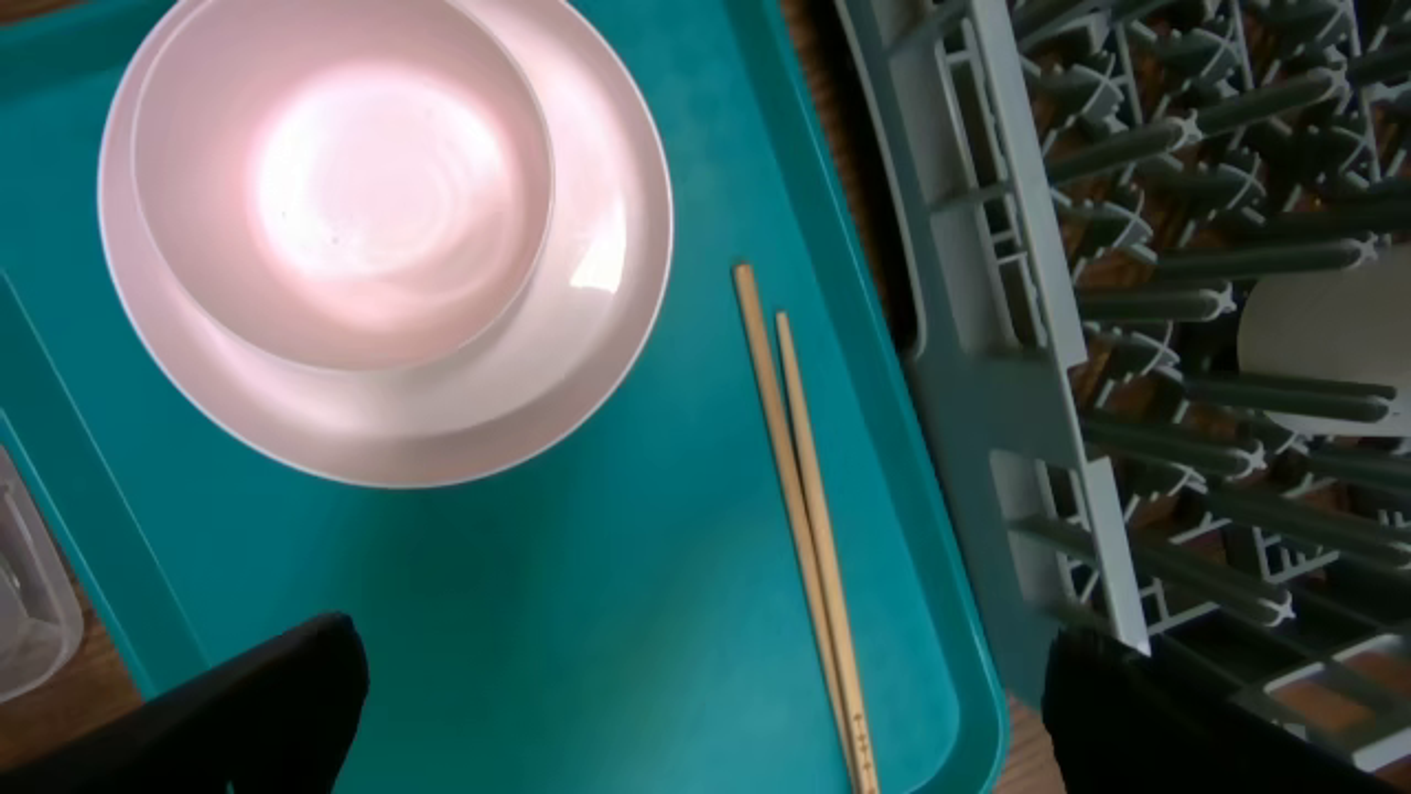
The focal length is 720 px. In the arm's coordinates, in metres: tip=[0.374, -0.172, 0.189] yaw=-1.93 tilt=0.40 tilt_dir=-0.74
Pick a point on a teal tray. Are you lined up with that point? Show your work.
Teal tray: pixel (569, 594)
Spot straight below the gripper: (629, 442)
Gap right in the image ~ -0.024 m
Gap up in the image ~ -0.061 m
Image right, in the arm's axes = (cos(yaw), sin(yaw)) = (cos(-1.93), sin(-1.93)) = (-0.352, -0.936)
Image up, in the arm's axes = (-sin(yaw), cos(yaw)) = (0.936, -0.352)
Move = gap right * image right + gap up * image up = -0.024 * (-0.352, -0.936) + (-0.061) * (0.936, -0.352) = (-0.049, 0.044) m
Target = tip + move = (0.374, -0.172) + (-0.049, 0.044) = (0.325, -0.128) m
Distance to move = sqrt((-0.049)**2 + 0.044**2) = 0.066 m
Lined up (within 0.02 m)? 0.066 >= 0.02, so no
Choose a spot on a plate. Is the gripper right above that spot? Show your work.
Plate: pixel (428, 426)
Spot straight below the gripper: (629, 442)
Gap right in the image ~ -0.075 m
Gap up in the image ~ 0.008 m
Image right, in the arm's axes = (cos(yaw), sin(yaw)) = (cos(-1.93), sin(-1.93)) = (-0.352, -0.936)
Image up, in the arm's axes = (-sin(yaw), cos(yaw)) = (0.936, -0.352)
Move = gap right * image right + gap up * image up = -0.075 * (-0.352, -0.936) + 0.008 * (0.936, -0.352) = (0.034, 0.067) m
Target = tip + move = (0.374, -0.172) + (0.034, 0.067) = (0.408, -0.105) m
Distance to move = sqrt(0.034**2 + 0.067**2) = 0.075 m
Lined up (within 0.02 m)? 0.075 >= 0.02, so no
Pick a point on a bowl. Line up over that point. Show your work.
Bowl: pixel (345, 157)
Spot straight below the gripper: (629, 442)
Gap right in the image ~ -0.101 m
Gap up in the image ~ 0.104 m
Image right, in the arm's axes = (cos(yaw), sin(yaw)) = (cos(-1.93), sin(-1.93)) = (-0.352, -0.936)
Image up, in the arm's axes = (-sin(yaw), cos(yaw)) = (0.936, -0.352)
Move = gap right * image right + gap up * image up = -0.101 * (-0.352, -0.936) + 0.104 * (0.936, -0.352) = (0.133, 0.058) m
Target = tip + move = (0.374, -0.172) + (0.133, 0.058) = (0.507, -0.114) m
Distance to move = sqrt(0.133**2 + 0.058**2) = 0.145 m
Lined up before the move (within 0.02 m)? 0.145 >= 0.02, so no
